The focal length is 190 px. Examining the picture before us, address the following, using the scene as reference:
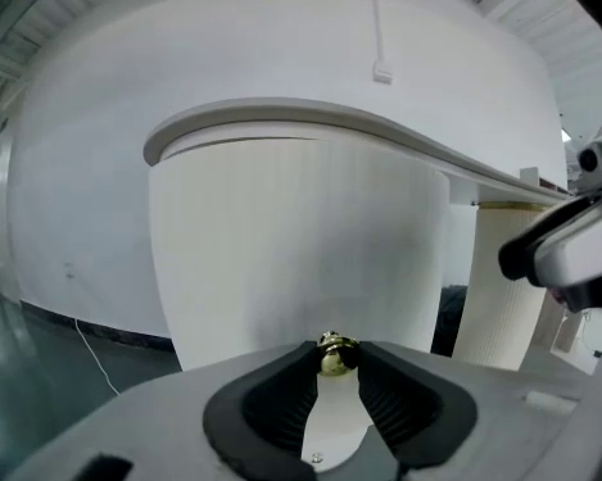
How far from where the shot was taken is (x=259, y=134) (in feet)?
0.55

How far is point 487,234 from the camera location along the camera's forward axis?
1.483 feet

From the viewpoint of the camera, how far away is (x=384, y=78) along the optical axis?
663 mm

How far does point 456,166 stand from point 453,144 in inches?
30.54

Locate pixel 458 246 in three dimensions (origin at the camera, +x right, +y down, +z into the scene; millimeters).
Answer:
(748, 22, 738)

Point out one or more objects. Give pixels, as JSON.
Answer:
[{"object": "small brass knob", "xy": [338, 355]}]

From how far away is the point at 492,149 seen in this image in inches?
27.62

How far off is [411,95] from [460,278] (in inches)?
36.49

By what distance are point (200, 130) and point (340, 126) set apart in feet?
0.44

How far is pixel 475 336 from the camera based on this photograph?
1.487 feet

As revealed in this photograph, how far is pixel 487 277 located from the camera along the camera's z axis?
0.43 metres

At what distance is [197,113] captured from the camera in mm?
148

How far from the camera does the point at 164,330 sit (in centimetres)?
79.4

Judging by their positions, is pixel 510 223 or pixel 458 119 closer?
pixel 510 223

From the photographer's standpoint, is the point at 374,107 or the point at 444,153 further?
the point at 374,107

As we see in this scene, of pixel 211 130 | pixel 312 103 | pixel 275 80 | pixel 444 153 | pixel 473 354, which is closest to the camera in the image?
pixel 312 103

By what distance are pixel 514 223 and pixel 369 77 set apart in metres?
0.81

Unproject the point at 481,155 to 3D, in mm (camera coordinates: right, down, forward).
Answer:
(918, -472, 705)
